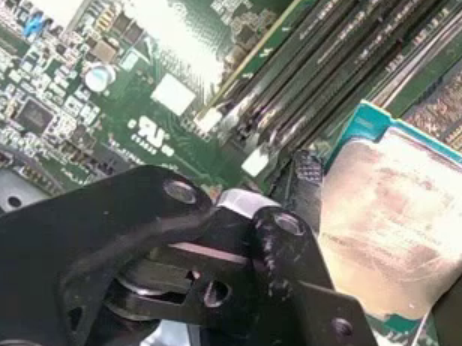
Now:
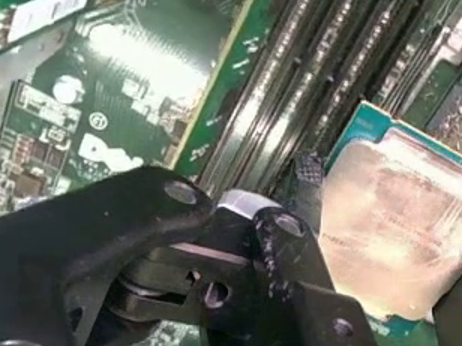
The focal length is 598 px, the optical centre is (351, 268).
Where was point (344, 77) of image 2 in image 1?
[389, 21]
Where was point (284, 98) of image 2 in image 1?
[339, 26]
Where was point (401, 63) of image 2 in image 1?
[435, 21]
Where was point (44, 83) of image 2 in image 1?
out of view
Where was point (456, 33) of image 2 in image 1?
out of view
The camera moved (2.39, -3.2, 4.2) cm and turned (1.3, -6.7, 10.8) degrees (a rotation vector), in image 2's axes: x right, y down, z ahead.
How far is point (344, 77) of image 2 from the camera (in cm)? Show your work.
Same point in image 1: (389, 21)
Lens distortion: small
Corrected for the turn = (389, 21) rotated by (-1.3, 6.7, -10.8) degrees = (413, 25)
Parallax in x = 413 − 344 = 69 px
Pixels from centre = 413 − 351 = 62 px
Depth = (focal length × move right − pixels from centre × move ahead) / parallax = (598 × 2.39 − 62 × 4.2) / 69 = (1429.22 − 260.4) / 69 = 1168.82 / 69 = 16.9 cm
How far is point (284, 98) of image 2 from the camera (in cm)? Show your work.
Same point in image 1: (339, 26)
Lens distortion: small
Corrected for the turn = (339, 26) rotated by (-1.3, 6.7, -10.8) degrees = (365, 41)
Parallax in x = 365 − 284 = 81 px
Pixels from centre = 365 − 351 = 14 px
Depth = (focal length × move right − pixels from centre × move ahead) / parallax = (598 × 2.39 − 14 × 4.2) / 81 = (1429.22 − 58.8) / 81 = 1370.42 / 81 = 16.9 cm
